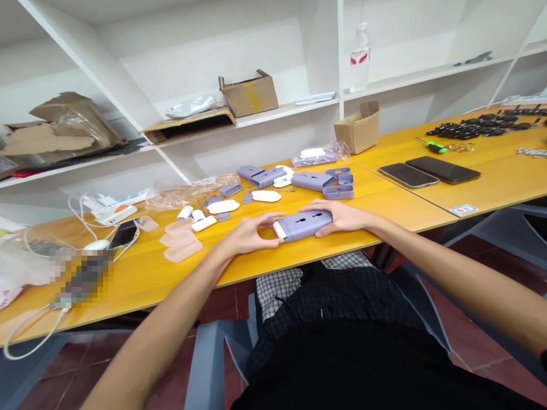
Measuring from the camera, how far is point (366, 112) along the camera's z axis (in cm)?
66.7

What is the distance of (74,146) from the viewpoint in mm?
630

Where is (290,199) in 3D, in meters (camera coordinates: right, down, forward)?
(0.051, -0.022, 0.546)

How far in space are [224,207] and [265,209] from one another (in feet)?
0.416

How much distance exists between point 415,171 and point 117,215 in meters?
0.988

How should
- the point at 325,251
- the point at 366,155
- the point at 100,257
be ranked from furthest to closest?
1. the point at 366,155
2. the point at 100,257
3. the point at 325,251

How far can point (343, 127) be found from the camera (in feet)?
2.055

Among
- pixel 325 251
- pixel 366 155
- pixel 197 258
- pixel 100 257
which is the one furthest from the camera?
pixel 366 155

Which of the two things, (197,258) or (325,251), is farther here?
(197,258)

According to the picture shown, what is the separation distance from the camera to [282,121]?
94.6 centimetres

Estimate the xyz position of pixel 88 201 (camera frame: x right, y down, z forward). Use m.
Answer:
(-0.713, -0.016, 0.738)

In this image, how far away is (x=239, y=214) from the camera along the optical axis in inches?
22.99

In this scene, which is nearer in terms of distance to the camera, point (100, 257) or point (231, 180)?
point (100, 257)

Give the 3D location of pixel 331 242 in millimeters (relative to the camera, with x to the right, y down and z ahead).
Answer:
(121, 103, 376)

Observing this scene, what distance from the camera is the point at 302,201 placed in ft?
1.728

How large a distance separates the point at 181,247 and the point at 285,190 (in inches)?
13.76

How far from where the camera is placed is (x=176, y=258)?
426 mm

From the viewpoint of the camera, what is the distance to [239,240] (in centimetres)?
36.6

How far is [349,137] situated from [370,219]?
0.479 metres

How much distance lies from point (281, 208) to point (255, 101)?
0.641m

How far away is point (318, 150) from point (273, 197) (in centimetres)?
32.5

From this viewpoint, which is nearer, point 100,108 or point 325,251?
point 325,251

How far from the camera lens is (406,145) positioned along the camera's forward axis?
66.3cm
